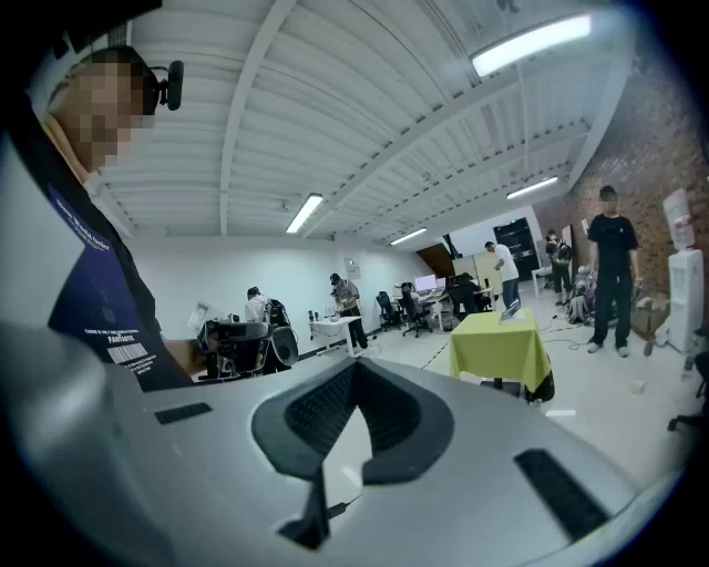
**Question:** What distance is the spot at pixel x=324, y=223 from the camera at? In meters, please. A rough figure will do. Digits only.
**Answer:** 3.99

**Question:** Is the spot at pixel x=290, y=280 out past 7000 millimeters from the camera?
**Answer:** no

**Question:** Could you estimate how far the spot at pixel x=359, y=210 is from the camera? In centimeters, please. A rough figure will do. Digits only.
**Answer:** 370

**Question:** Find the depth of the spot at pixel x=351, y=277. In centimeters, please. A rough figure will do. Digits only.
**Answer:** 454

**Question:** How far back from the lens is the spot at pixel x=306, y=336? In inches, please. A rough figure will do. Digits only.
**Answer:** 140

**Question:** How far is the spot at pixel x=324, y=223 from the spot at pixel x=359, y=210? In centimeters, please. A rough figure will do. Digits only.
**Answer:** 94

